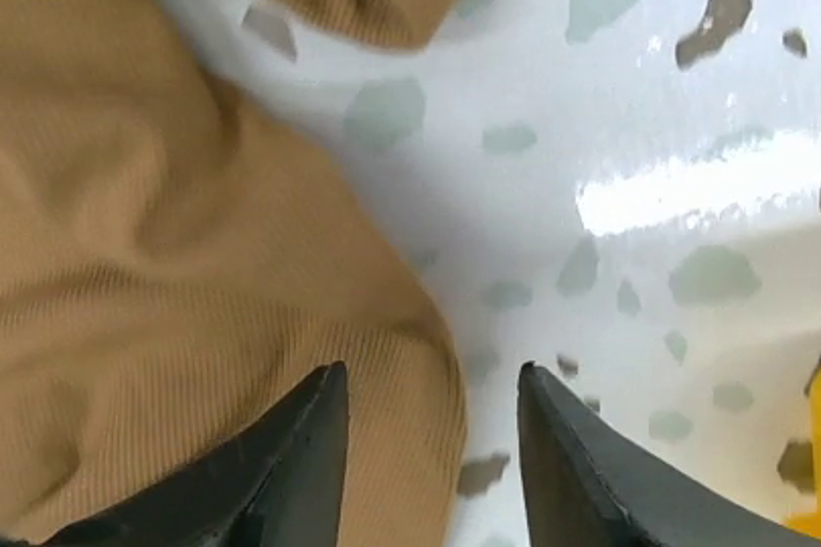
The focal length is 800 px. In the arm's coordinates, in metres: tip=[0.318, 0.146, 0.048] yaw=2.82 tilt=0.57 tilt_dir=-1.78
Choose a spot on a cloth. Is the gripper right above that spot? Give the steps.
Cloth: pixel (63, 262)
Spot straight below the gripper: (442, 324)
Offset right in the image ≈ -0.086 m
Offset up in the image ≈ 0.014 m
Image right, in the arm's axes = (cos(yaw), sin(yaw)) = (cos(2.82), sin(2.82)) = (-0.949, 0.316)
Image up, in the arm's axes = (-sin(yaw), cos(yaw)) = (-0.316, -0.949)
Move = offset right × image right + offset up × image up = -0.086 × (-0.949, 0.316) + 0.014 × (-0.316, -0.949) = (0.077, -0.040) m
Goal = tip + move = (0.318, 0.146) + (0.077, -0.040) = (0.395, 0.106) m
Distance to move = √(0.077² + (-0.040)²) = 0.087 m
Lined up (within 0.02 m)? 0.087 ≥ 0.02, so no
